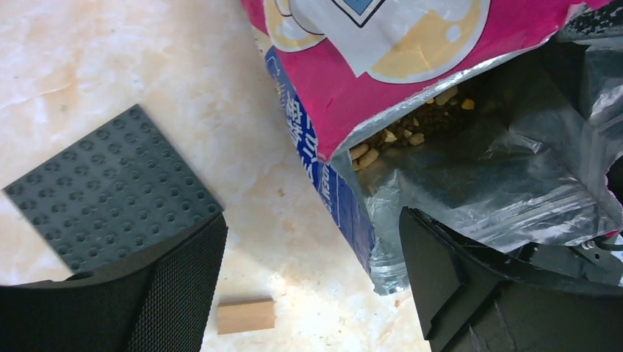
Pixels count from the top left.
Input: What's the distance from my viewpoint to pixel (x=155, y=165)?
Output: around 0.283 metres
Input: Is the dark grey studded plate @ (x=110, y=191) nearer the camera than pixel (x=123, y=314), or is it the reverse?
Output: pixel (x=123, y=314)
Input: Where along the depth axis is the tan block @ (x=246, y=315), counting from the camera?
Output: around 0.283 metres
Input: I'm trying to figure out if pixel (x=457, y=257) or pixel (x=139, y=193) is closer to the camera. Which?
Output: pixel (x=457, y=257)
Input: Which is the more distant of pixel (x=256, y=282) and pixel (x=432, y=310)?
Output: pixel (x=256, y=282)
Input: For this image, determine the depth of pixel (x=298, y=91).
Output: around 0.159 metres
